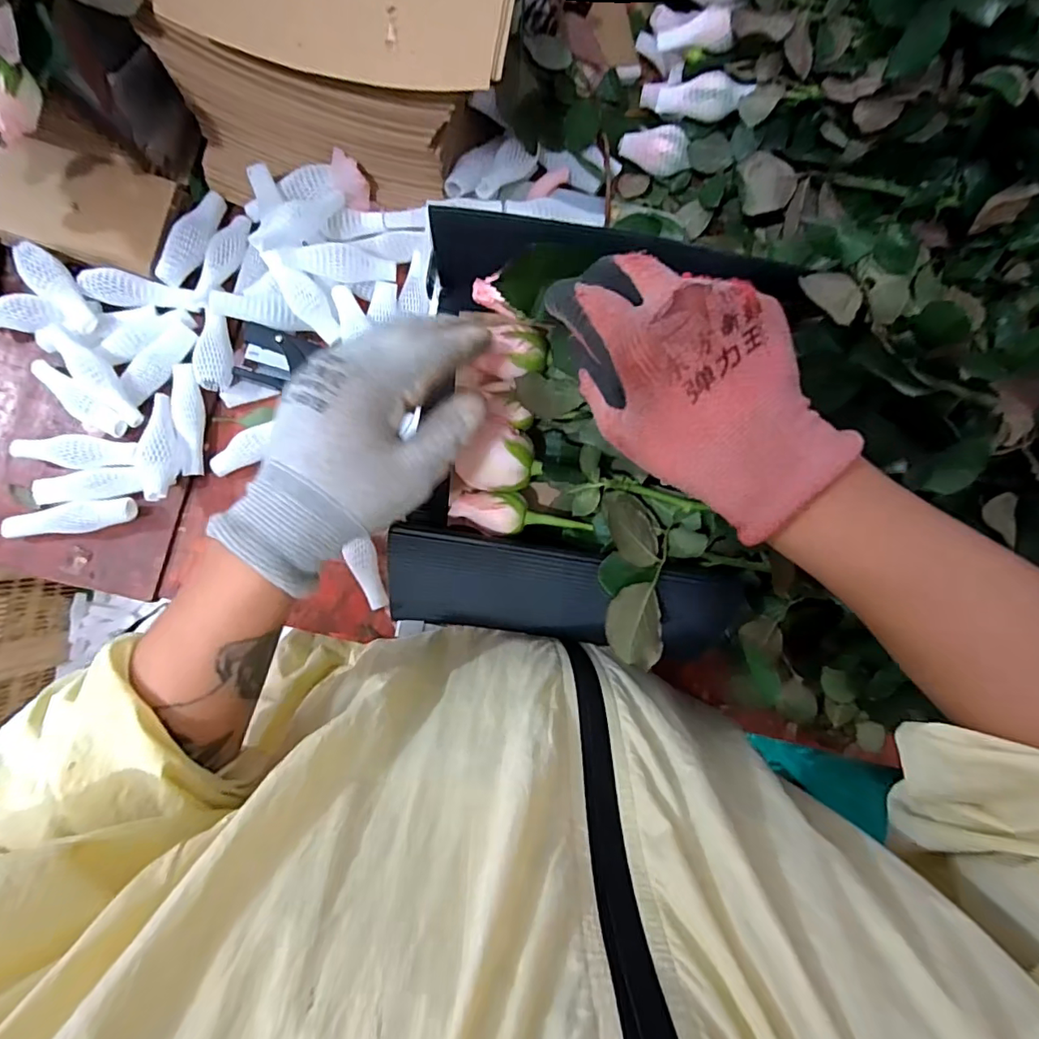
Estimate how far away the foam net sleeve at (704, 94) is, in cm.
46.1
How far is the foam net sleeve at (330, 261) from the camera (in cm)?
43.4
